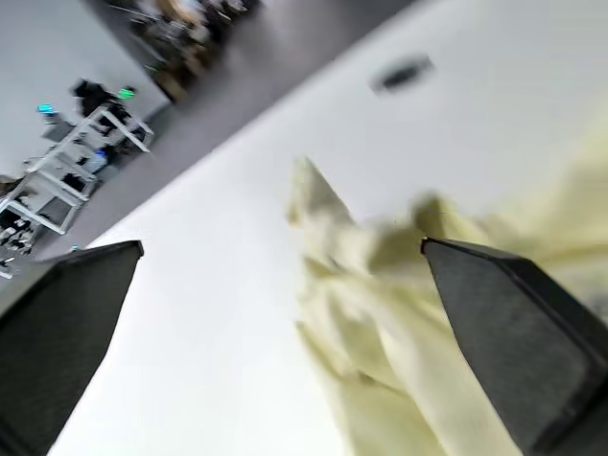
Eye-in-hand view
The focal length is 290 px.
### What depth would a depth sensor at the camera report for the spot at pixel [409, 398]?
I'd say 13.8 centimetres.

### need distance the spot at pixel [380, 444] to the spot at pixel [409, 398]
My estimate is 2.5 centimetres.

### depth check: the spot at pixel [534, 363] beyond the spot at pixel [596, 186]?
no

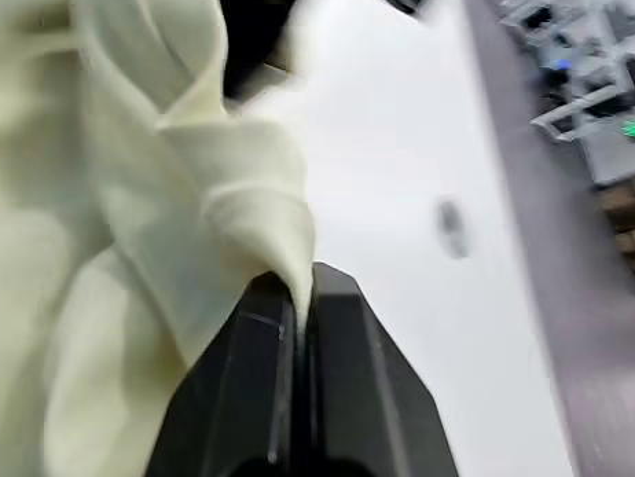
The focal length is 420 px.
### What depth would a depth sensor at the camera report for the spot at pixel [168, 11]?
I'd say 12.5 centimetres.

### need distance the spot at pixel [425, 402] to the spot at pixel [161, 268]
My estimate is 7.8 centimetres.

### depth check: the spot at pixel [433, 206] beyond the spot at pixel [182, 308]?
yes

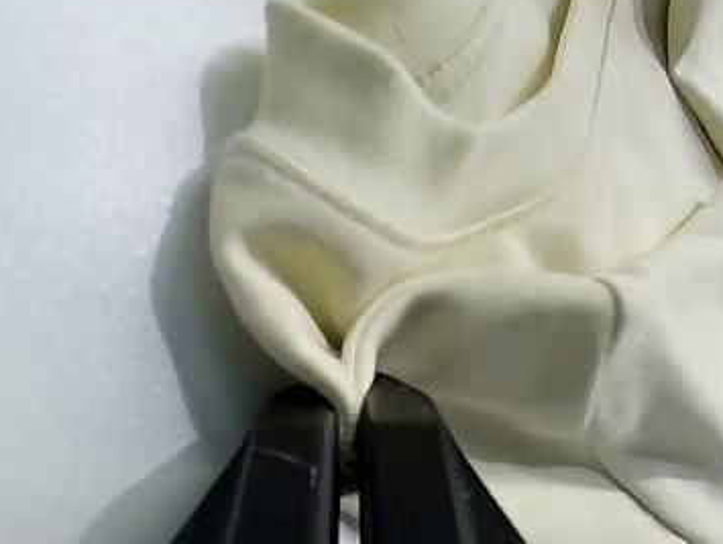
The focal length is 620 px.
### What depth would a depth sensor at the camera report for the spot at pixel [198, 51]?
I'd say 9.0 centimetres.

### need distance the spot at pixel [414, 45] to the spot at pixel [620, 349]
My estimate is 6.1 centimetres.

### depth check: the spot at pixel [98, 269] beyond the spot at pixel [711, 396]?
no

